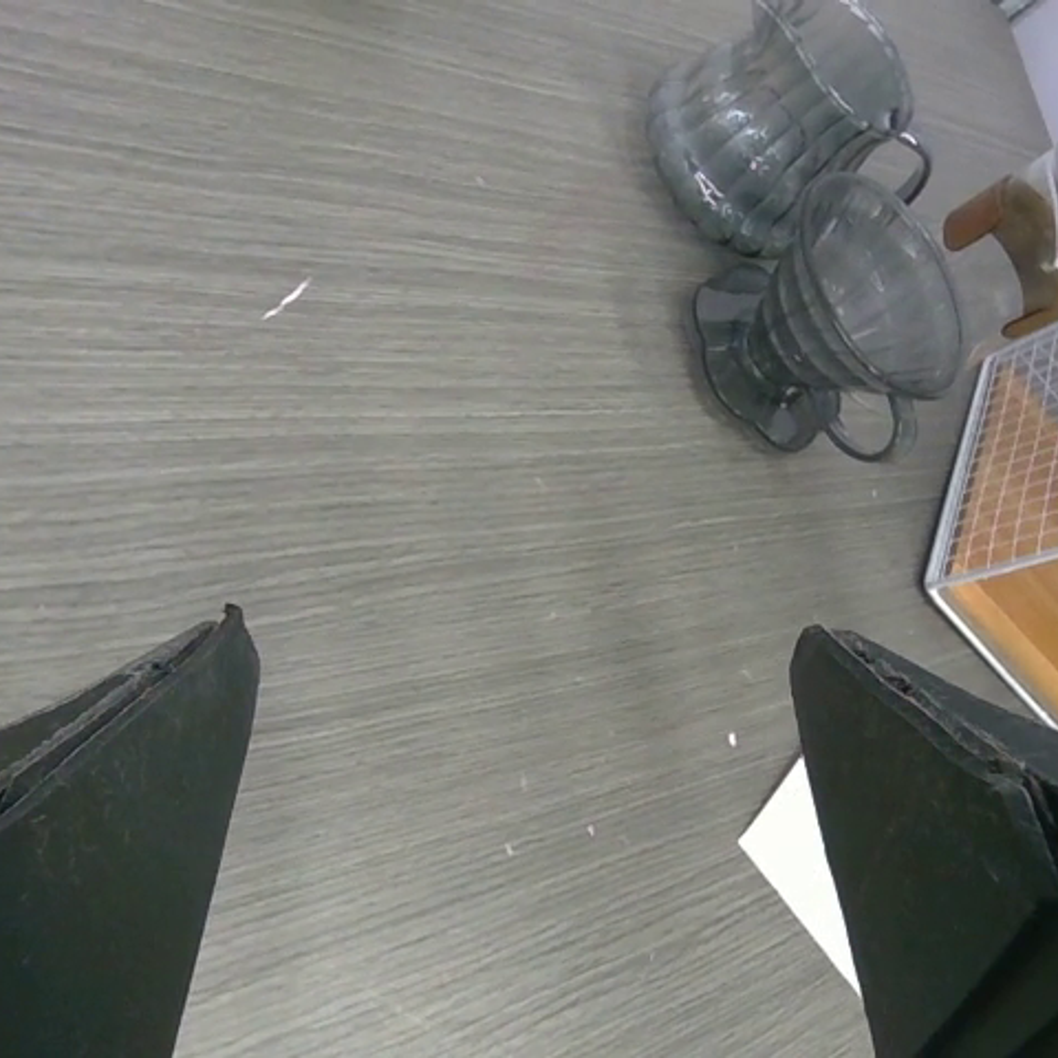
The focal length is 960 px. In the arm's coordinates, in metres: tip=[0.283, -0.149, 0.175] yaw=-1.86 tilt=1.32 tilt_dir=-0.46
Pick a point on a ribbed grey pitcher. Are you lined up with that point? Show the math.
Ribbed grey pitcher: at (785, 104)
Spot straight below the gripper: (227, 776)
Error right in the image ≈ 0.178 m
Error up in the image ≈ 0.289 m
Image right, in the arm's axes = (cos(yaw), sin(yaw)) = (cos(-1.86), sin(-1.86)) = (-0.285, -0.958)
Image up, in the arm's axes = (-sin(yaw), cos(yaw)) = (0.958, -0.285)
Move = error right × image right + error up × image up = 0.178 × (-0.285, -0.958) + 0.289 × (0.958, -0.285) = (0.226, -0.253) m
Target = tip + move = (0.283, -0.149) + (0.226, -0.253) = (0.509, -0.402) m
Length of the move = √(0.226² + (-0.253)²) = 0.339 m
Lined up (within 0.02 m)? 0.339 ≥ 0.02, so no
